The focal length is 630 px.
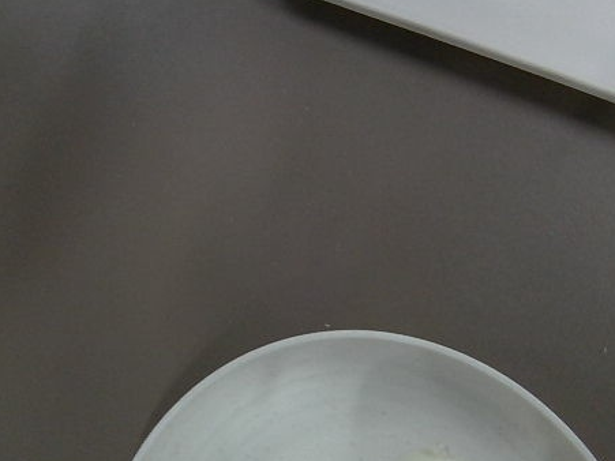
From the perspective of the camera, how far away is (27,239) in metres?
0.31

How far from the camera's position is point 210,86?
313 millimetres

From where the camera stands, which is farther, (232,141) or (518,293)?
(232,141)

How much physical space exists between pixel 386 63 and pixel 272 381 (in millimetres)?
154

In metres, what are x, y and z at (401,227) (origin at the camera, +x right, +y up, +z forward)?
(0.041, 0.001, 0.275)

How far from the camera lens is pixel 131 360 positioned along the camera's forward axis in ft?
0.93

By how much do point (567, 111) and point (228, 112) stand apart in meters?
0.15

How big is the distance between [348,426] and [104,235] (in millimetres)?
147

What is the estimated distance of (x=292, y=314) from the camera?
0.902 feet

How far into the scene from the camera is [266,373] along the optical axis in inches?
9.81

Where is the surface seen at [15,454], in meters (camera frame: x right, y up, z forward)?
(-0.133, -0.102, 0.283)

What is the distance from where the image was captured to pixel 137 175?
30.8 centimetres

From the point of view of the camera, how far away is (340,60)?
0.30m

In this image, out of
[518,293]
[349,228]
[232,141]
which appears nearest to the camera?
[518,293]

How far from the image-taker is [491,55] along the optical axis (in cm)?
28.0

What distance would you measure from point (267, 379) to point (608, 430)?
5.21 inches

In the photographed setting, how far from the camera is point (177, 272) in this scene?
29.1 centimetres

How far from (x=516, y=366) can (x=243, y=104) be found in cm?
17.2

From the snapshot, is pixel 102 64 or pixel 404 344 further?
pixel 102 64

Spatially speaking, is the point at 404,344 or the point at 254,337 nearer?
the point at 404,344

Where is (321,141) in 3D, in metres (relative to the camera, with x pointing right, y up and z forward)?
(0.006, 0.041, 0.294)

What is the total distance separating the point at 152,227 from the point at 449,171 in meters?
0.14

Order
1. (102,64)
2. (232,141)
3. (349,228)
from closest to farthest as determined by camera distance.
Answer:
(349,228), (232,141), (102,64)
